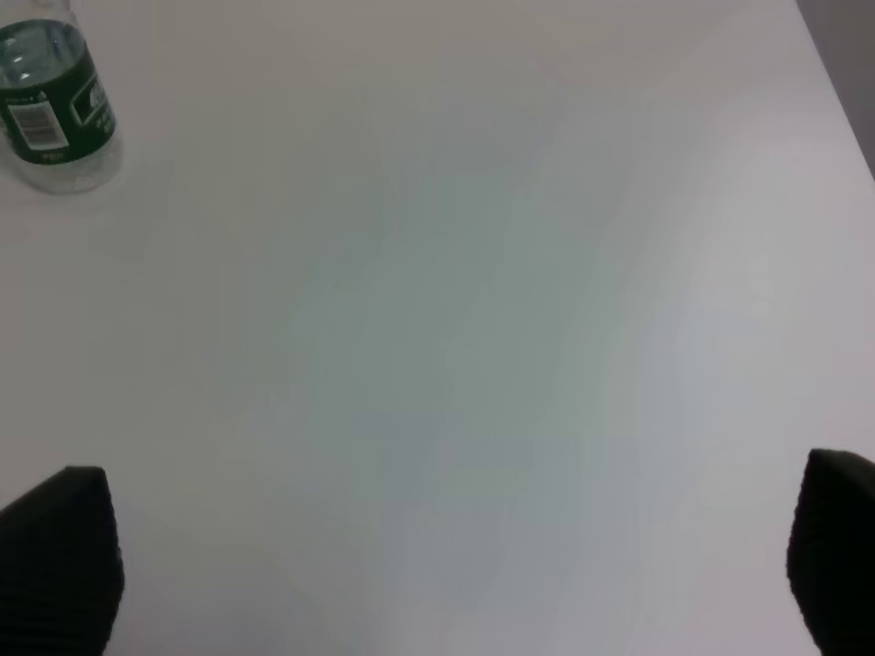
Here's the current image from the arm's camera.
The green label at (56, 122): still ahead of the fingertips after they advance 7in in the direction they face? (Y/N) Y
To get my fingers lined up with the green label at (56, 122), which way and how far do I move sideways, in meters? left by 0.168
